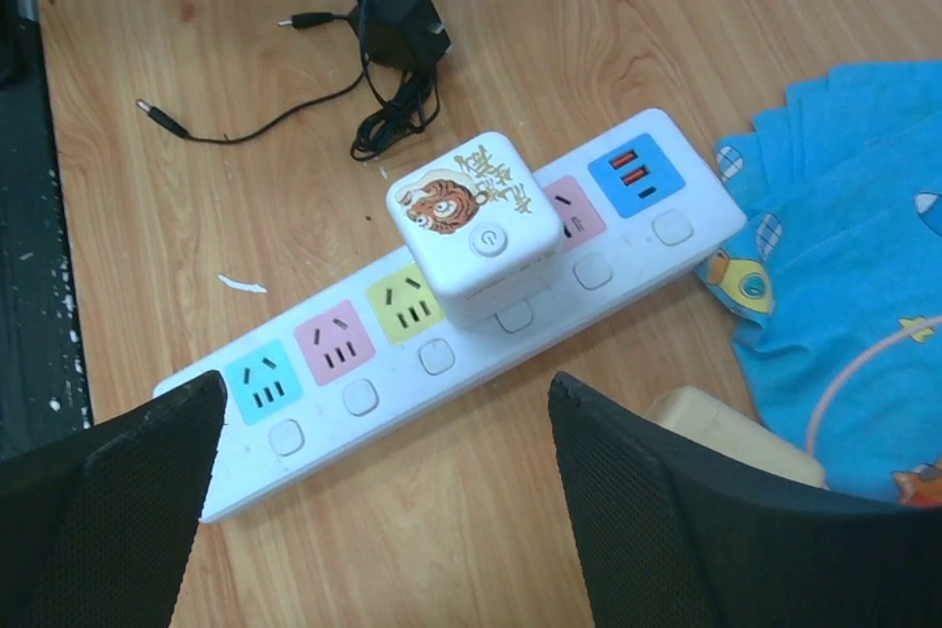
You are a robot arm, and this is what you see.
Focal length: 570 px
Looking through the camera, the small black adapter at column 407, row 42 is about 30.5 centimeters away.
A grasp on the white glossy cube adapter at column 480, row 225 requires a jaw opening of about 5.5 centimeters.
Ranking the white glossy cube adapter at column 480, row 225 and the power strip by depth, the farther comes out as the power strip.
